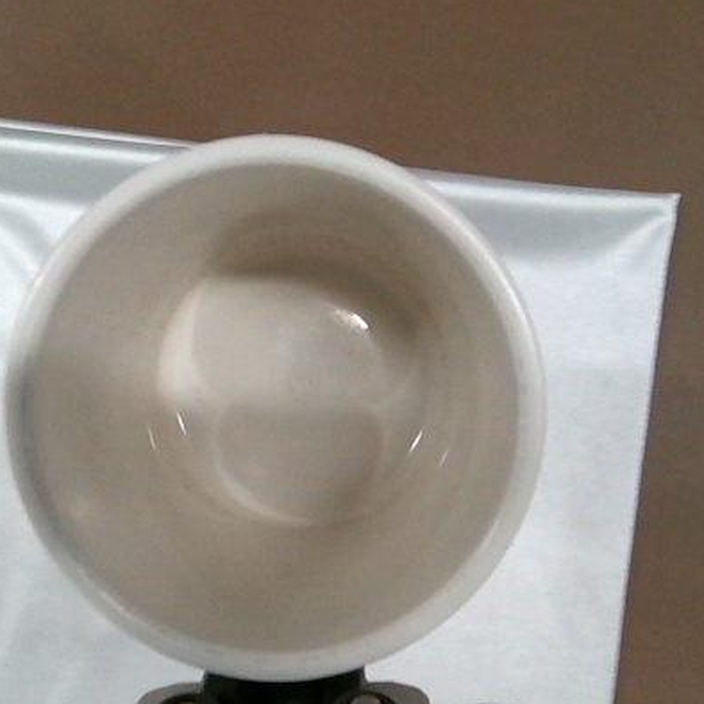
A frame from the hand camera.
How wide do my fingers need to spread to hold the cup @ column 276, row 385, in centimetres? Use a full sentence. The estimated width of the cup @ column 276, row 385 is 9.8 cm.
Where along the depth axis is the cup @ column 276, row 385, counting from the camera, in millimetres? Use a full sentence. The cup @ column 276, row 385 appears at a camera distance of 200 mm.
